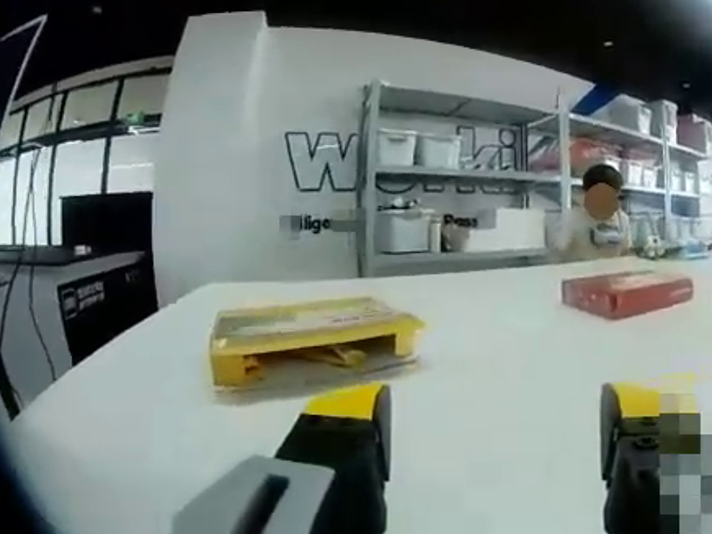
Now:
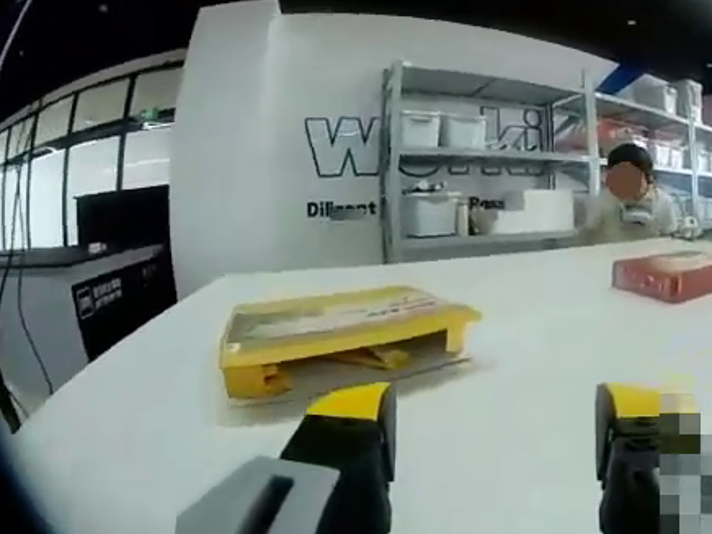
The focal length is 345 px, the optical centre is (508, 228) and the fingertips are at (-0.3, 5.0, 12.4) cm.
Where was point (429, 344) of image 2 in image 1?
[378, 347]
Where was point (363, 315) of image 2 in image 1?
[329, 321]
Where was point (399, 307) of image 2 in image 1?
[359, 315]
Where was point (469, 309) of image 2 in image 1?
[414, 318]
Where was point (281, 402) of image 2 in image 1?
[258, 389]
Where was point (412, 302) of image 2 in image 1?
[372, 312]
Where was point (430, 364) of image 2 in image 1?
[380, 365]
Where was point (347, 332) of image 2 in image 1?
[313, 333]
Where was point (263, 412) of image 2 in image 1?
[241, 397]
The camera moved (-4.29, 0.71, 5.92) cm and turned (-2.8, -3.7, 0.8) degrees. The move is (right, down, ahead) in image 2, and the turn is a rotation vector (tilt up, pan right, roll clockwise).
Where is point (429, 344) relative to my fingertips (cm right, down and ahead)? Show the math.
In image 1: (378, 347)
Lens distortion: too large to triangulate
Depth by eye: about 32.4 cm
Right of the camera: about -7.8 cm
Down from the camera: about 11.6 cm
Offset = (right, down, depth) - fingertips = (-7.8, 11.6, 32.4) - (-0.3, 5.0, 12.4) = (-7.5, 6.6, 20.0) cm
Between the fingers? no
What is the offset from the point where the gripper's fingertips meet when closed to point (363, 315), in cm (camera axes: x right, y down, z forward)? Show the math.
In image 1: (329, 321)
Lens distortion: too large to triangulate
Depth by eye: about 31.4 cm
Right of the camera: about -14.5 cm
Down from the camera: about 8.7 cm
Offset = (right, down, depth) - fingertips = (-14.5, 8.7, 31.4) - (-0.3, 5.0, 12.4) = (-14.2, 3.7, 19.0) cm
Between the fingers? no
